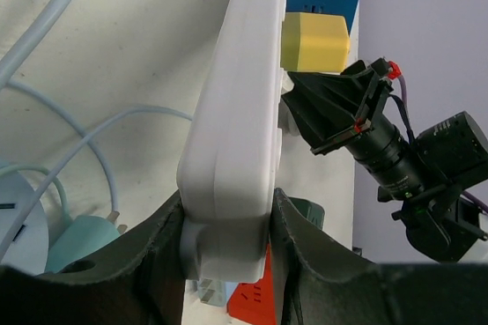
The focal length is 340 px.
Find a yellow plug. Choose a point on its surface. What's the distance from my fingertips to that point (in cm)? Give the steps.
Where the fingertips would meet: pixel (231, 191), depth ≈ 14.8 cm
Yellow plug: pixel (316, 41), depth ≈ 22.4 cm
Ahead = object depth - fingertip depth = 22.4 - 14.8 = 7.6 cm
Right of the fingertips ≈ 5.1 cm
Down from the fingertips ≈ -8.5 cm
Distance = √(ahead² + right² + down²) = √(7.6² + 5.1² + (-8.5)²) = 12.5 cm
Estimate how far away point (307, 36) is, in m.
0.224
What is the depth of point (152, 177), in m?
0.251
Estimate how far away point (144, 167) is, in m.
0.244
